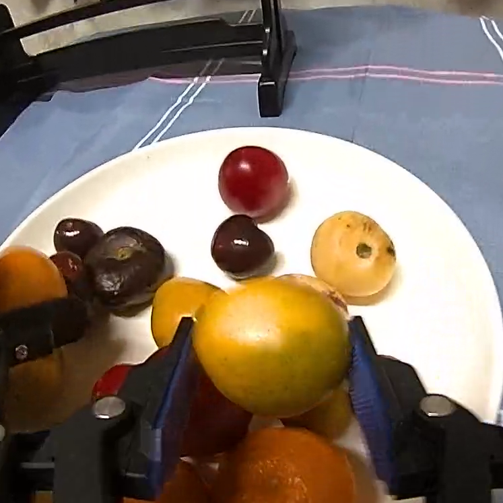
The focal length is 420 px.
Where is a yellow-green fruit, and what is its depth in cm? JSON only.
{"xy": [273, 343], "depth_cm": 9.3}
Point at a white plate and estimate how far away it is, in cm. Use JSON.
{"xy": [454, 256], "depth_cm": 16.6}
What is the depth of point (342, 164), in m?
0.22
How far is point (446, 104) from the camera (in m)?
0.29
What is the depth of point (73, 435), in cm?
6.2
